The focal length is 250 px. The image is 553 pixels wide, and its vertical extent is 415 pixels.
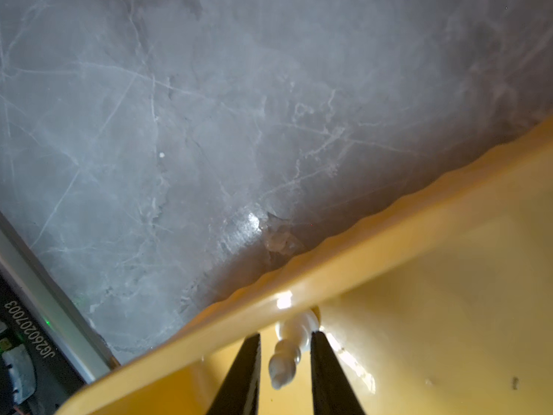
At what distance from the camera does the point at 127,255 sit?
0.143 metres

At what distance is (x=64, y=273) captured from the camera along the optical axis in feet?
0.522

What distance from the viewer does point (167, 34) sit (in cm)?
11.3

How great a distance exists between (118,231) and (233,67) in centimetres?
10.3

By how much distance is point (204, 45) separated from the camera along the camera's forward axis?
110 mm

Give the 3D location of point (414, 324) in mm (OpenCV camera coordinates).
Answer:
(57, 45, 102)

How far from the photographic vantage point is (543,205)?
83 mm

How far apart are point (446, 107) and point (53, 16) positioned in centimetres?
18.8

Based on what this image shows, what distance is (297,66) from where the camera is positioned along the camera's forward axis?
0.101 m

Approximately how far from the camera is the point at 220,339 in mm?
52

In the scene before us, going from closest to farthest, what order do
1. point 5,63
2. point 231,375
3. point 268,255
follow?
point 231,375
point 268,255
point 5,63

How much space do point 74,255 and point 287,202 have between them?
135mm

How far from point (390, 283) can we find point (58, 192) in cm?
18.3

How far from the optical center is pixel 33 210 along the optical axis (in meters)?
0.157

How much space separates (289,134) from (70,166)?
0.125m

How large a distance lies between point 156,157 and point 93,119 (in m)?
0.041

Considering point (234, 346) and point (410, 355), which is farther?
point (234, 346)

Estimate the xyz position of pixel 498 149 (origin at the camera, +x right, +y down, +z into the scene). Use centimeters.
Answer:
(7.9, -1.9, 8.5)

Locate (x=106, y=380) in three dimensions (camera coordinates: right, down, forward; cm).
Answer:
(-4.1, 4.0, 6.4)

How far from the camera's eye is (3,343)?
0.543 ft

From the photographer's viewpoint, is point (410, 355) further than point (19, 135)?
No

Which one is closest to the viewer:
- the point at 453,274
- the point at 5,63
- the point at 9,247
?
the point at 453,274

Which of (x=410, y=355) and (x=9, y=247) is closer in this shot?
(x=410, y=355)
